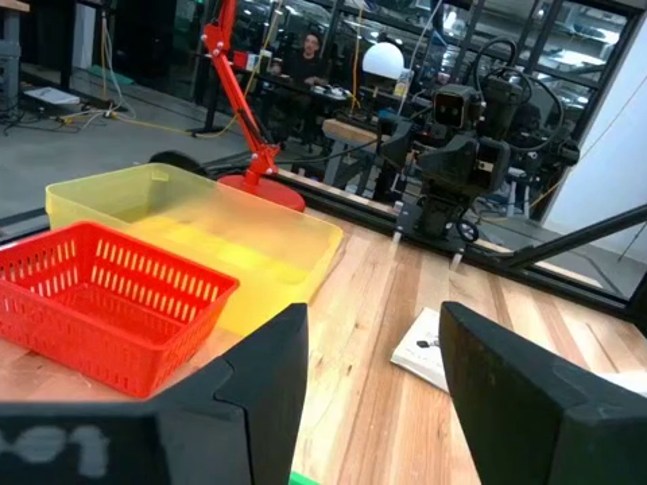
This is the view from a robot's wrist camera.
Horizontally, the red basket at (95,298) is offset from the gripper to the left.
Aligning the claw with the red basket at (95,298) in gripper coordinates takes 9 inches to the left and 4 inches down.
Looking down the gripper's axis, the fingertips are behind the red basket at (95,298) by 9 inches.
